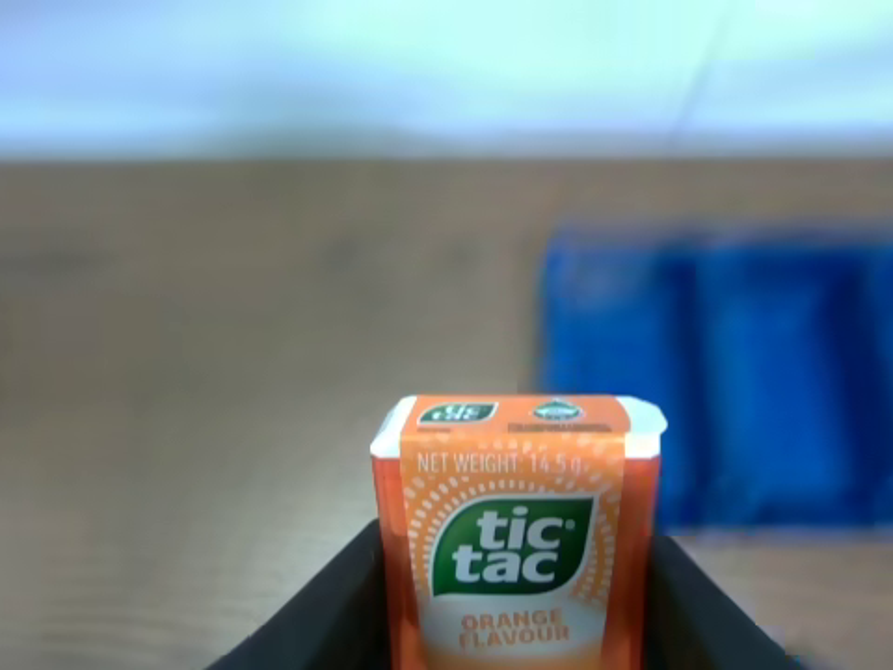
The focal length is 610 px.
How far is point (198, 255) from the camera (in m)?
0.43
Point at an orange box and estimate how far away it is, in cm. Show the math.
Location: (514, 475)
Opposite edges: (382, 533), (650, 533)
Size in the image = 650 − 382 = 268 px
Real size ≈ 3.5 cm
Distance from the camera = focal length × real size ÷ size in the image = 610 × 3.5 ÷ 268 = 8.0 cm
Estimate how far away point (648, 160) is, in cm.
45.5
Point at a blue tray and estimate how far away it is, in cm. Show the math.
Location: (854, 369)
Opposite edges: (826, 244), (826, 525)
Size in the image = 525 − 244 = 281 px
Real size ≈ 17.1 cm
Distance from the camera = focal length × real size ÷ size in the image = 610 × 17.1 ÷ 281 = 37.1 cm
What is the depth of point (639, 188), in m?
0.45
